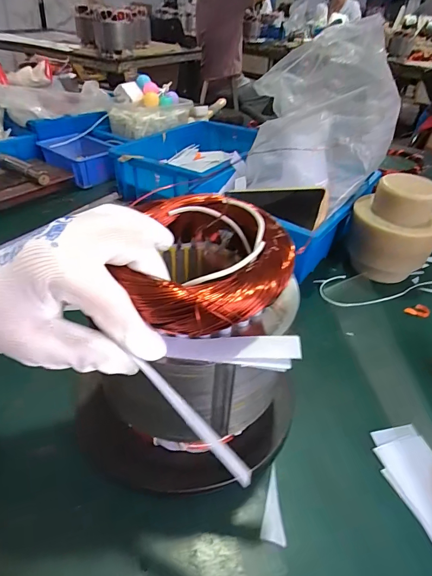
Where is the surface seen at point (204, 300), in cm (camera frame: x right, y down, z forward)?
(-0.6, 0.7, 20.1)

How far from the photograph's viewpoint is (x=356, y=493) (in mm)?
300

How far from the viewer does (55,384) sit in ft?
1.09

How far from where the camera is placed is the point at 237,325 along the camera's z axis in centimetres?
23.7

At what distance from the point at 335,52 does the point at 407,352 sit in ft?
1.18

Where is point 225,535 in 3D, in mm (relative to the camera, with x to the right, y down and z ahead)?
(7, 179, 269)

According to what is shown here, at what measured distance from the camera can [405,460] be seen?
31.1 centimetres

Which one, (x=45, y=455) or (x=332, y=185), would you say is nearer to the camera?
(x=45, y=455)

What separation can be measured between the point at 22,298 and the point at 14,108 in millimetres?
668

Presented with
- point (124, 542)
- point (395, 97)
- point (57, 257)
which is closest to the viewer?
point (57, 257)

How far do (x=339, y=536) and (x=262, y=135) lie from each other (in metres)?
0.50

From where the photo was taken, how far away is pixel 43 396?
1.080 feet

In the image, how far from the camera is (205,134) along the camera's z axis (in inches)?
29.88

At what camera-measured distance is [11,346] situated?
0.651ft

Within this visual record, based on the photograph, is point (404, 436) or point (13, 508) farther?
point (404, 436)

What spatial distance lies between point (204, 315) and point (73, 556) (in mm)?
199

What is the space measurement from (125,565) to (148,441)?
0.08 m

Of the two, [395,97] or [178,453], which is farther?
[395,97]

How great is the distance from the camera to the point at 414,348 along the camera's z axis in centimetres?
42.4

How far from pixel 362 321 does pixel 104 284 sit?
1.150 feet

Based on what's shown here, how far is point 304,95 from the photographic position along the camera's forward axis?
49.4cm

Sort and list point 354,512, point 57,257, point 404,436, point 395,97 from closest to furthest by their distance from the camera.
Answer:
1. point 57,257
2. point 354,512
3. point 404,436
4. point 395,97

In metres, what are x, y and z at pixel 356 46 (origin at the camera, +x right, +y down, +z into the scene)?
(0.170, -0.291, 0.448)
